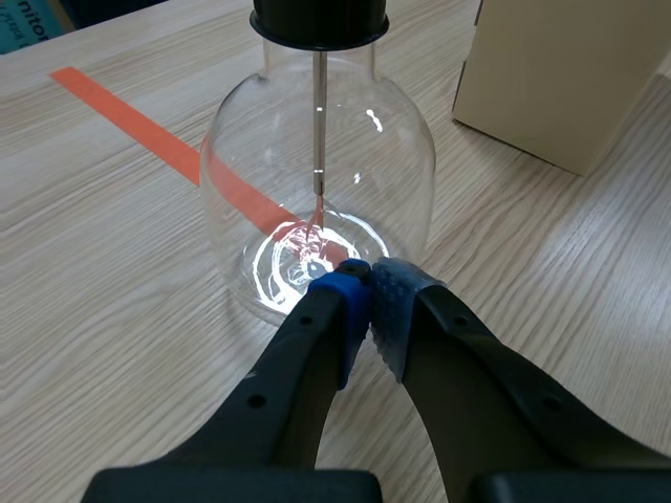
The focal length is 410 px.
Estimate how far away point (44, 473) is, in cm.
14.7
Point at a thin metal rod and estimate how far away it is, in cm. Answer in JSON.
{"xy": [320, 57], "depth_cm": 11.1}
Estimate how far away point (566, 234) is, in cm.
22.3
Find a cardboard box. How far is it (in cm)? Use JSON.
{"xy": [556, 73], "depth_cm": 22.6}
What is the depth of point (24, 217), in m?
0.23
